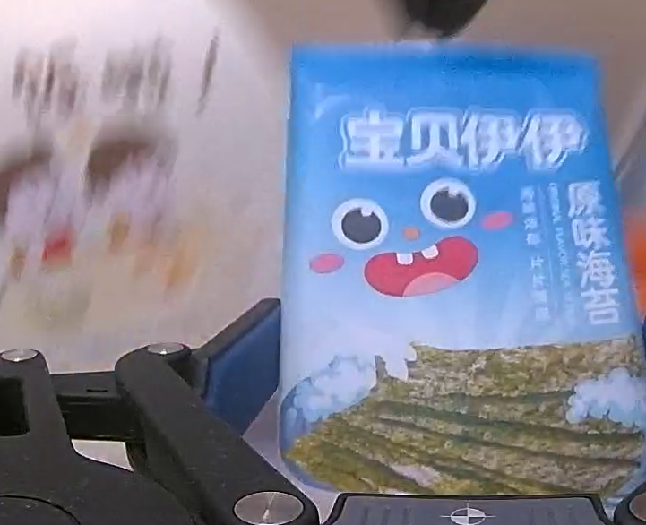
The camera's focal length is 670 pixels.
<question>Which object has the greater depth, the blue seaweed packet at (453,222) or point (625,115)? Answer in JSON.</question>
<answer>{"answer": "point (625,115)"}</answer>
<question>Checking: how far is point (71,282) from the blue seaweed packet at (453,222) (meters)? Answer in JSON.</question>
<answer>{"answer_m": 0.302}</answer>
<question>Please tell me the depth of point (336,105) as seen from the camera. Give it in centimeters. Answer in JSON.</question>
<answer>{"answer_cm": 14.8}</answer>
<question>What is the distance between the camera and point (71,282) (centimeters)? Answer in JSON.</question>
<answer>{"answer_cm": 37.9}</answer>
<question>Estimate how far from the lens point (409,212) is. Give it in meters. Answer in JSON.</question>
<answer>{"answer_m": 0.138}</answer>
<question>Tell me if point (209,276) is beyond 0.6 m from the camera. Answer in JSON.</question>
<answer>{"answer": false}</answer>
